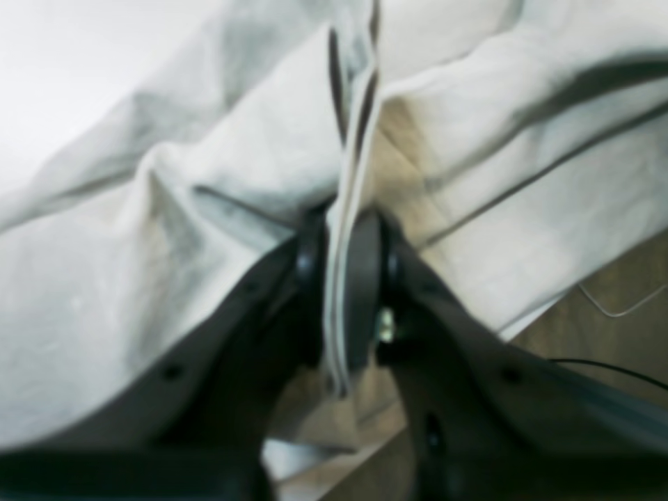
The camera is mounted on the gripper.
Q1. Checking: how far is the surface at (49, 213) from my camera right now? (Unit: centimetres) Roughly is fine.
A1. about 14 cm

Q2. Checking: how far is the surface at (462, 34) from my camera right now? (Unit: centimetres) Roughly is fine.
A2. about 18 cm

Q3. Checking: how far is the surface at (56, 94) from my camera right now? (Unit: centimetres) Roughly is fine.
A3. about 15 cm

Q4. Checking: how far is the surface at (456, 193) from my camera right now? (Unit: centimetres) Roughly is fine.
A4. about 18 cm

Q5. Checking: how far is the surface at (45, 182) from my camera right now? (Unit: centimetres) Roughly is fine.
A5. about 14 cm

